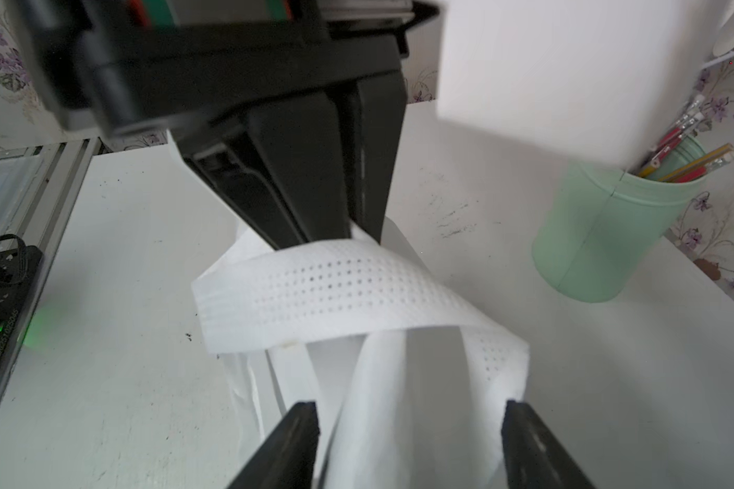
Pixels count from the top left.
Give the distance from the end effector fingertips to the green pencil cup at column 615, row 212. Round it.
Around 11in.

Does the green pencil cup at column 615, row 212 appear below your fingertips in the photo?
No.

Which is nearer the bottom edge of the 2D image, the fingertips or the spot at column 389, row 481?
The spot at column 389, row 481.

